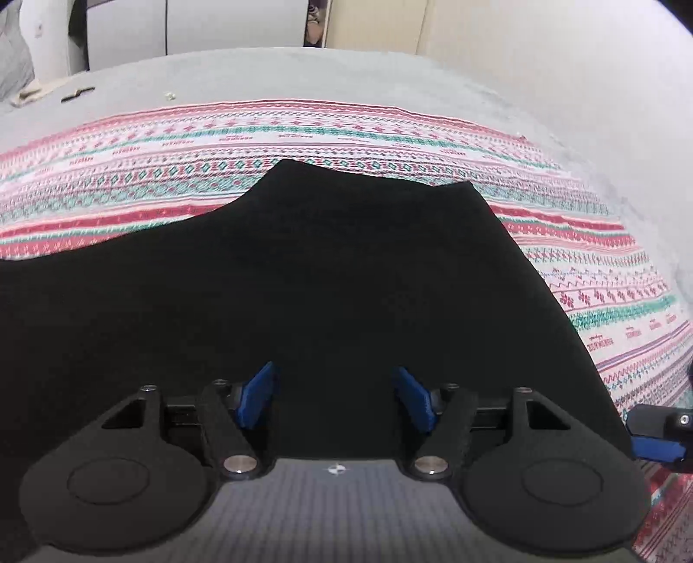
Depth to the spot at (95, 228), please. Use a full sentence. Answer: The z-distance from the camera to the spot at (95, 228) is 20.3 centimeters.
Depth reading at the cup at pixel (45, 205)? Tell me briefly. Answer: This photo doesn't show any cup.
